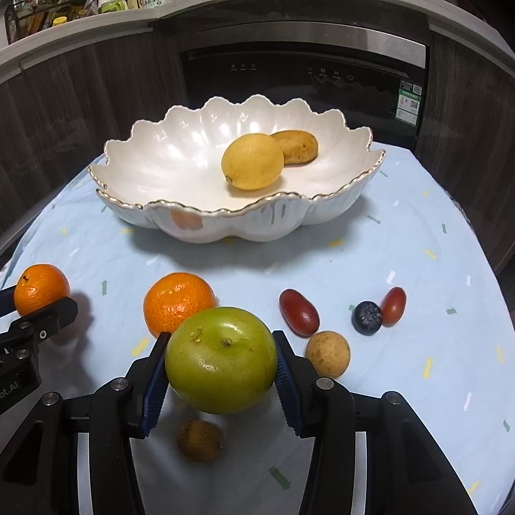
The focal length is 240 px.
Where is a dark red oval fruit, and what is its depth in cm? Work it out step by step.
Position in the image: (300, 313)
Edges: (285, 321), (311, 303)
Apparent size = sqrt((311 - 285)^2 + (321 - 303)^2) = 32 px
Actual size: about 1.9 cm
Distance = focal length * actual size / apparent size = 240 * 1.9 / 32 = 14.2 cm
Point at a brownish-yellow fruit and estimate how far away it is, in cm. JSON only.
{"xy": [198, 440], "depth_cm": 9.5}
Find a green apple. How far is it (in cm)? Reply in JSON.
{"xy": [220, 356], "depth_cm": 8.3}
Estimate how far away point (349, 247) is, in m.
0.182
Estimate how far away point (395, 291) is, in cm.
13.6
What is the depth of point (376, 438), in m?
0.051
